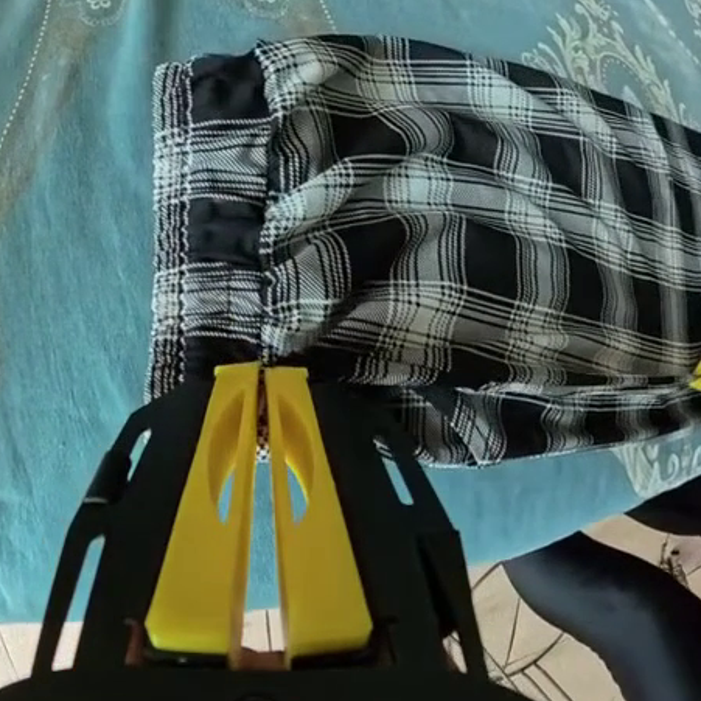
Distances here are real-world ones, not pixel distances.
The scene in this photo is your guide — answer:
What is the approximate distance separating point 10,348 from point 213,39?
235mm

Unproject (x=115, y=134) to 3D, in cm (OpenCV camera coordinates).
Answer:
(-13.4, -13.4, 21.9)

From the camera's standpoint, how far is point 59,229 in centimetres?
21.0

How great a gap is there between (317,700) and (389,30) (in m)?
0.353

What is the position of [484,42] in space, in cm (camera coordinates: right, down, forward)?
(11.6, -24.0, 29.4)

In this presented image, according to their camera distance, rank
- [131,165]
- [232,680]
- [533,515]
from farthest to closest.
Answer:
[533,515], [131,165], [232,680]

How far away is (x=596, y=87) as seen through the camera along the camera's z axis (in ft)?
1.084

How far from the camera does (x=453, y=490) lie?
282 mm

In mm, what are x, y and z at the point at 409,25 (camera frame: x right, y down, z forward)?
(54, -237, 274)

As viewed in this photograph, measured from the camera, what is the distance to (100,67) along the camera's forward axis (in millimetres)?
214

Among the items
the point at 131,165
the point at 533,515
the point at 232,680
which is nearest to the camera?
the point at 232,680

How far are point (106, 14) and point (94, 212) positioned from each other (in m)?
0.151

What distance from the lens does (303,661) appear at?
0.190ft

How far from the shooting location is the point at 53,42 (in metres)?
0.203

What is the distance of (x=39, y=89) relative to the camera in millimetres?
202

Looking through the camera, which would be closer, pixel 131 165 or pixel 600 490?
pixel 131 165

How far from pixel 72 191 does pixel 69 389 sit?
0.118 metres

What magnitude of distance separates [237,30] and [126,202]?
0.141 metres

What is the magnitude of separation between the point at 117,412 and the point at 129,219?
0.369ft

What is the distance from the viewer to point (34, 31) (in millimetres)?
198

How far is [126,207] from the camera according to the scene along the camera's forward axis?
0.221 meters

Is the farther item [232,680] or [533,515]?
[533,515]

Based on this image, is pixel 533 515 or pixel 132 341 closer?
pixel 132 341
